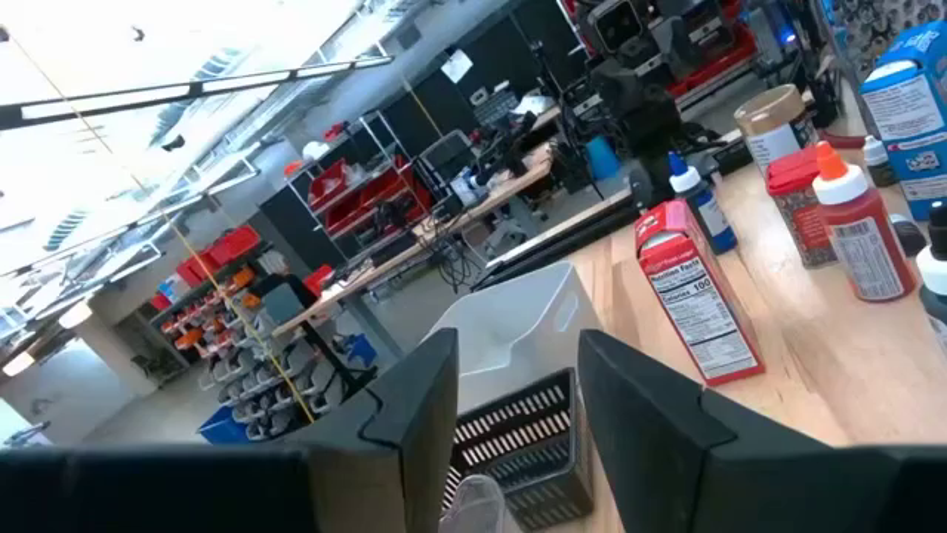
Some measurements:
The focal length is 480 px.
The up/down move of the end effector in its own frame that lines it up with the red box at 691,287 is 0.065 metres down.
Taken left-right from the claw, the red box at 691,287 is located 0.134 metres right.
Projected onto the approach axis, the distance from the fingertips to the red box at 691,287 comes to 0.203 metres.
